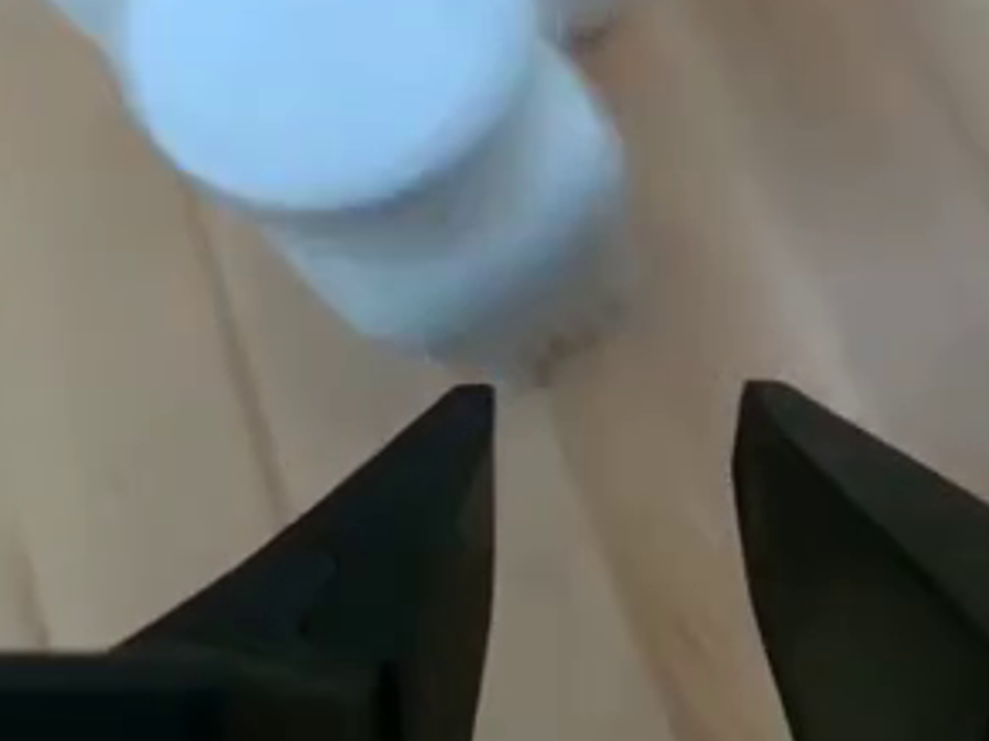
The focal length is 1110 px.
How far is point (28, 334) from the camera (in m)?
0.185
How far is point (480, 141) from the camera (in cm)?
9.5
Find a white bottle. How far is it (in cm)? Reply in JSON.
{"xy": [355, 86], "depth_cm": 9.5}
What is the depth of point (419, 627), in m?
0.067
